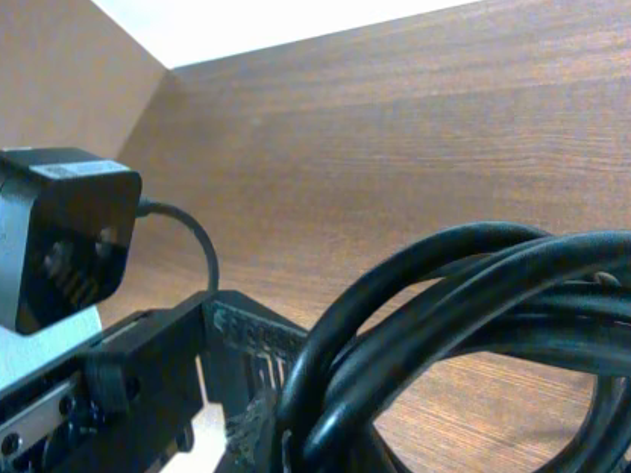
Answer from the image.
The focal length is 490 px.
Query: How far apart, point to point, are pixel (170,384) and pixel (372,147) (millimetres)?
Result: 452
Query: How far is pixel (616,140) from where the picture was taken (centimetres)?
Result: 42.4
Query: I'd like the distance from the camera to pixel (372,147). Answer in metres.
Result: 0.587
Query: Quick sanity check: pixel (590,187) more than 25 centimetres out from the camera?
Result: Yes
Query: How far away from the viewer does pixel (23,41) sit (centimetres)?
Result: 82.5
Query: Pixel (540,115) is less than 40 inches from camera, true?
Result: Yes
